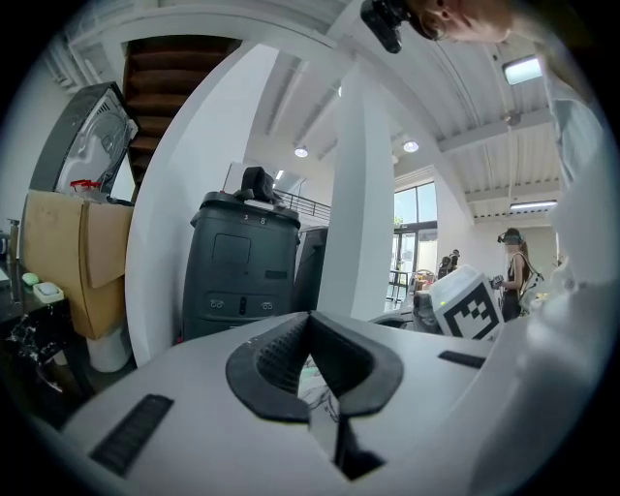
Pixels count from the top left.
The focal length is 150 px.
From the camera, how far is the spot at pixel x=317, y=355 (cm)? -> 9.3 cm, roughly.
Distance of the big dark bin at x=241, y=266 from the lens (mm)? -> Around 612 mm.
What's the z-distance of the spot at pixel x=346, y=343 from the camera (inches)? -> 2.7 in, roughly.
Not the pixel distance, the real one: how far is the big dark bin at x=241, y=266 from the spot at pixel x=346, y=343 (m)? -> About 0.630 m, straight-line.
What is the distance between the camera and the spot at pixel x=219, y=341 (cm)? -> The spot at pixel x=219, y=341 sits about 6.2 cm away.
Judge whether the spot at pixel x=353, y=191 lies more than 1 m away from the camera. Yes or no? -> no
